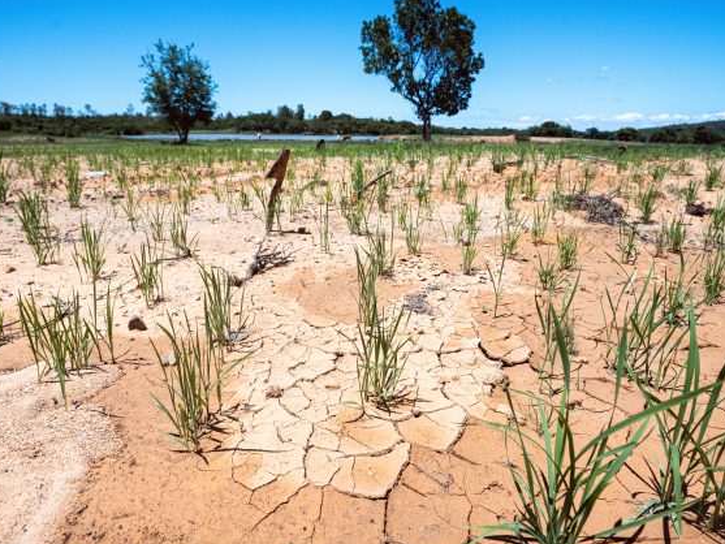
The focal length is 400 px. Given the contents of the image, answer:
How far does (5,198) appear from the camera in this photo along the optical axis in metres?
5.57

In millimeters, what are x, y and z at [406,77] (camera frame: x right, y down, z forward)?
(3099, -13769, 27959)

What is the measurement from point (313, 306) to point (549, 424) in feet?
5.27

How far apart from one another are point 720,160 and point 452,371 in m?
12.5

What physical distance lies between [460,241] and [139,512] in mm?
3572

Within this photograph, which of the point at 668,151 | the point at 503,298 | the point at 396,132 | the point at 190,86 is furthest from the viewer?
the point at 396,132

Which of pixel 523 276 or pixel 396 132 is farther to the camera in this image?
pixel 396 132

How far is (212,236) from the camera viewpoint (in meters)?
4.38

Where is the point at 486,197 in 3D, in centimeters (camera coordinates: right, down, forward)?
(207, -126, 674)

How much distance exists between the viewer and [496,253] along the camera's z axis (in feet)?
13.0

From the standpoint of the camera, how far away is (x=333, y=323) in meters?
2.55

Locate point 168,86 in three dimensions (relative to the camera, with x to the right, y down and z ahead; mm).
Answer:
(-16091, -15388, 31983)

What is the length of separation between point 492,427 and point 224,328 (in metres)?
1.52

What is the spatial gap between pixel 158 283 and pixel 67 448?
1.72 m

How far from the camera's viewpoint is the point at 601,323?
103 inches

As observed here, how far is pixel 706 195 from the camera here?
277 inches

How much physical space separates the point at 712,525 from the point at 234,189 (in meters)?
7.07

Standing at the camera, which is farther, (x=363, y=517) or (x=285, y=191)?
(x=285, y=191)

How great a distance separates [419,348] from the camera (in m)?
2.32

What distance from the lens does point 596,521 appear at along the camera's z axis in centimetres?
134

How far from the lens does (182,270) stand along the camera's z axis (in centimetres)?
336

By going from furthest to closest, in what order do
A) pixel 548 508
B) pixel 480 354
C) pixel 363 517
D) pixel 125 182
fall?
pixel 125 182
pixel 480 354
pixel 363 517
pixel 548 508

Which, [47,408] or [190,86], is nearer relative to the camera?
[47,408]
